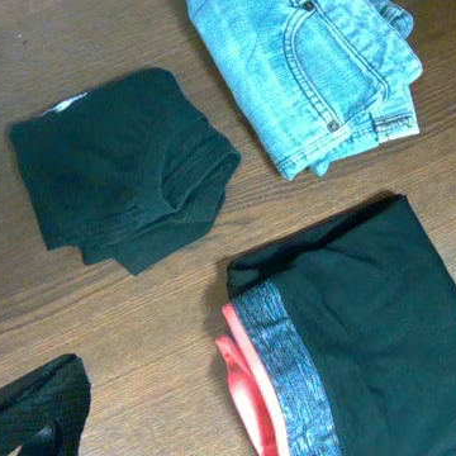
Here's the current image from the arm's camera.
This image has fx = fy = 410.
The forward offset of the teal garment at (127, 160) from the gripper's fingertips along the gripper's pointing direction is 26 centimetres.
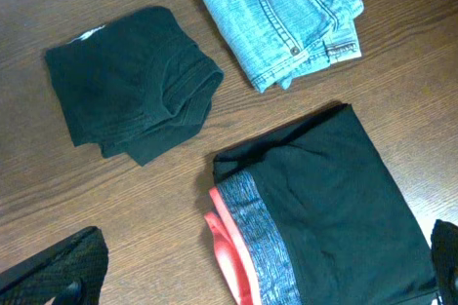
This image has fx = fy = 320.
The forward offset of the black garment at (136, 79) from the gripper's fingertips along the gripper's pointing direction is 25 centimetres.
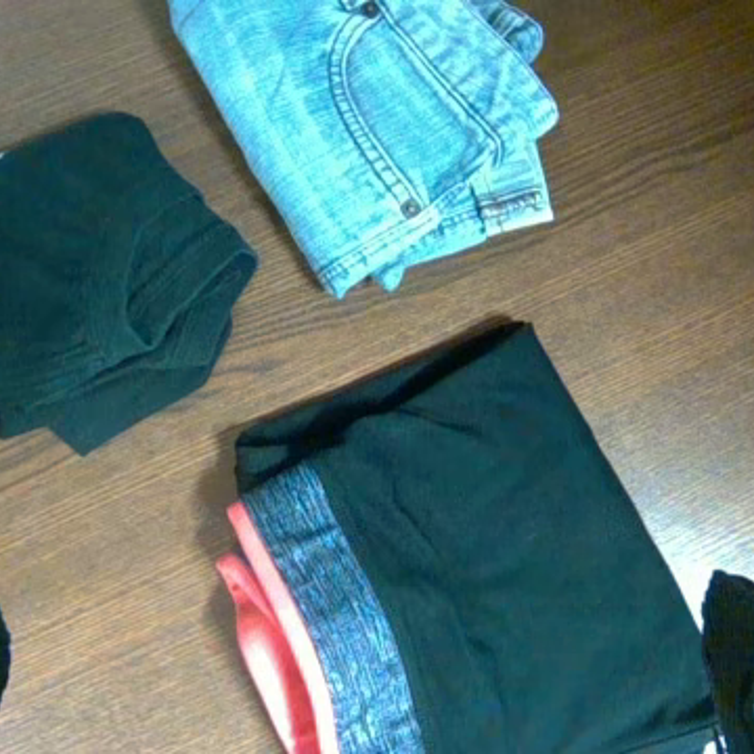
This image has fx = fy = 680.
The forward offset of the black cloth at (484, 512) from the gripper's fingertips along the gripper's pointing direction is 21 centimetres.
